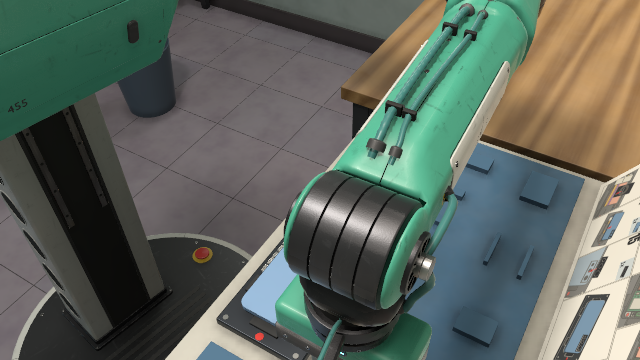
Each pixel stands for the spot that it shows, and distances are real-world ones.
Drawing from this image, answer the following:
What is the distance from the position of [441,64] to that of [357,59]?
6.748 feet

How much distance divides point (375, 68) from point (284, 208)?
3.047 ft

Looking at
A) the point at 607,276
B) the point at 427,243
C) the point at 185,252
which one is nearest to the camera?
the point at 427,243

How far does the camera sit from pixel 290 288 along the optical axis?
439 mm

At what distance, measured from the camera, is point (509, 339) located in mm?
605

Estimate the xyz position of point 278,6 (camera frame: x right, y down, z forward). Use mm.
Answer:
(-186, -780, 2588)

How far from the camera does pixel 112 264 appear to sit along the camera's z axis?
111.8 cm

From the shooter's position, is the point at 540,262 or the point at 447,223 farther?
the point at 540,262

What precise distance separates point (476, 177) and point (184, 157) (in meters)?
1.418

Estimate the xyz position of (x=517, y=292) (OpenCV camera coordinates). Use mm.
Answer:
(222, 126, 646)

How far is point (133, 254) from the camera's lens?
1151 millimetres

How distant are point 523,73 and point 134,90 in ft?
4.973

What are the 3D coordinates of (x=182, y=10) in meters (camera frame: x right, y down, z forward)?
(-0.661, -0.814, 2.767)

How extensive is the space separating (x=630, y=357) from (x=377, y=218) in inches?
11.61

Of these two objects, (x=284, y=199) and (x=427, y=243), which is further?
(x=284, y=199)

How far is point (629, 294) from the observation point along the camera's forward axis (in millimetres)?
538

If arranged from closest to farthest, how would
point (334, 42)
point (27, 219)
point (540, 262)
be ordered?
point (540, 262), point (27, 219), point (334, 42)

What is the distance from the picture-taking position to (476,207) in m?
0.739

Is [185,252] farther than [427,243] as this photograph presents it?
Yes

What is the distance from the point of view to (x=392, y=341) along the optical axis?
1.335 feet

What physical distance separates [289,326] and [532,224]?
405 mm

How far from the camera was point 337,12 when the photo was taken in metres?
2.436

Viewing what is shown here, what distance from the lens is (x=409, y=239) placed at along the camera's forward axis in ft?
1.066
